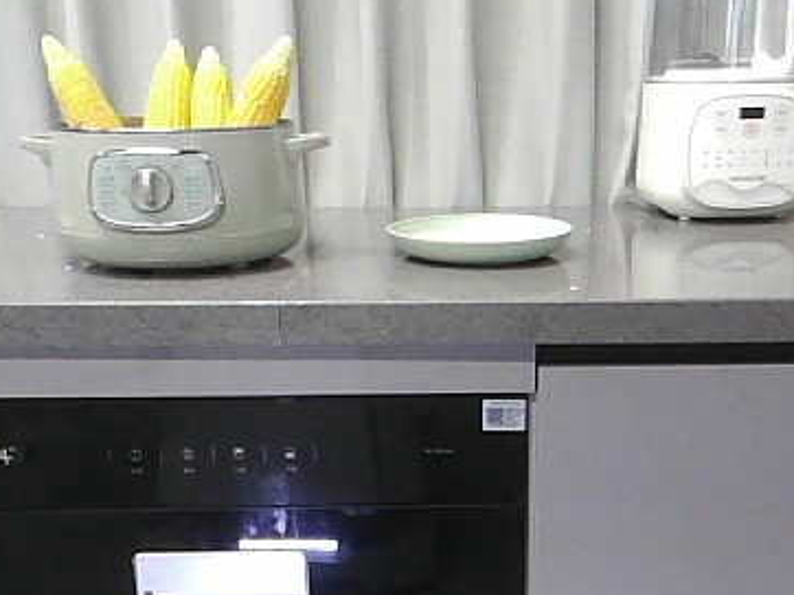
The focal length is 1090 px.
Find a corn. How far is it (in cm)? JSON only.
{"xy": [262, 99], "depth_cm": 107.2}
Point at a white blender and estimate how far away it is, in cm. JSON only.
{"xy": [724, 110], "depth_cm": 131.1}
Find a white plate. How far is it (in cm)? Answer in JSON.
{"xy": [488, 238], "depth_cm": 124.0}
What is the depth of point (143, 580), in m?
1.056
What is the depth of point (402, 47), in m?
1.497
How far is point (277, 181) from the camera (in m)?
1.069
